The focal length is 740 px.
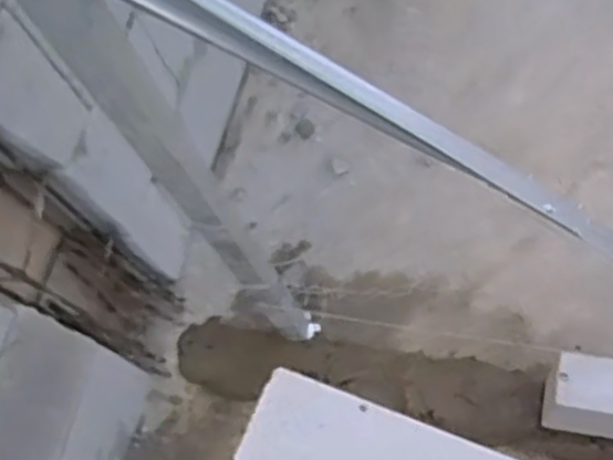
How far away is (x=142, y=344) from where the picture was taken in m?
1.289

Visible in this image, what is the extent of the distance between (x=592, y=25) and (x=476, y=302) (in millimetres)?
679

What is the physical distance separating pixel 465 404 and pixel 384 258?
31.1cm

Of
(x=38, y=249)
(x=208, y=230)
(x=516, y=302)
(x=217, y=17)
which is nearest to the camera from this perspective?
(x=217, y=17)

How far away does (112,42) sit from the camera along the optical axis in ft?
1.964

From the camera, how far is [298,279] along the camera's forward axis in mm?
1360

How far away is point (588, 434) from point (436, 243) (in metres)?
0.430

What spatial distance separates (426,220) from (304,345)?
1.065ft

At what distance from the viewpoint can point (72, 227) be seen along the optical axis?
1.173 meters

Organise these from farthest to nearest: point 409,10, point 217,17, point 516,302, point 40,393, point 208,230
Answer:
point 409,10
point 516,302
point 40,393
point 208,230
point 217,17

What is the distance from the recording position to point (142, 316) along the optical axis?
139.3 centimetres

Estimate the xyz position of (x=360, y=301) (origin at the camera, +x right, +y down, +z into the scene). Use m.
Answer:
(0.097, 0.128, 1.326)

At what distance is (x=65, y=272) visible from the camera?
1150 mm

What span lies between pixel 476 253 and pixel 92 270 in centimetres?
63.8

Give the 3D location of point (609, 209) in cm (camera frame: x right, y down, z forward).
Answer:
(55.6, -3.9, 130.8)

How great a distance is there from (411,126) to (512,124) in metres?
0.795

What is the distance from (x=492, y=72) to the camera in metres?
1.473

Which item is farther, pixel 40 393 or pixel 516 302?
pixel 516 302

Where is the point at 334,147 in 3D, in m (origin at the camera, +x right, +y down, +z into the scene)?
(0.058, -0.159, 1.469)

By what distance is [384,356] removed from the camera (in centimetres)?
126.4

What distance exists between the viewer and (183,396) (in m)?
1.308

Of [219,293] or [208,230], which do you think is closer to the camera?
[208,230]
